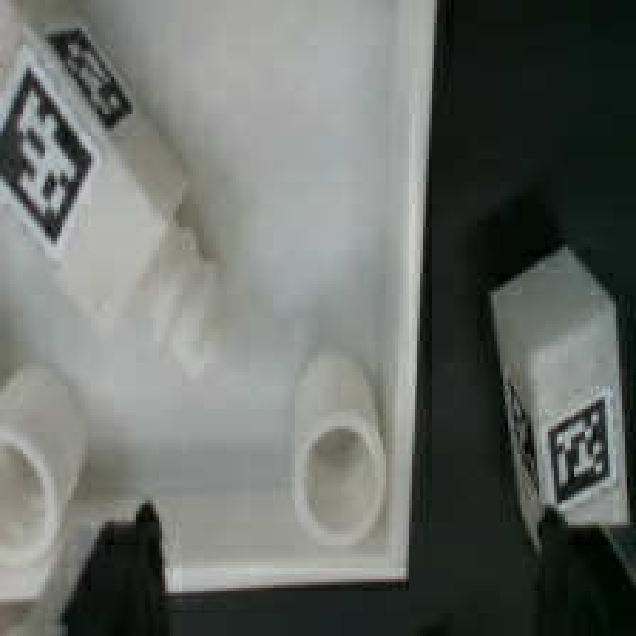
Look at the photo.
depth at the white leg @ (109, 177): 13.1 centimetres
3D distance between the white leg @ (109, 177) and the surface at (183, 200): 3.6 centimetres
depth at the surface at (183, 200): 16.5 centimetres
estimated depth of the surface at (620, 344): 18.9 centimetres
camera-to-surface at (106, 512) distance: 19.0 centimetres
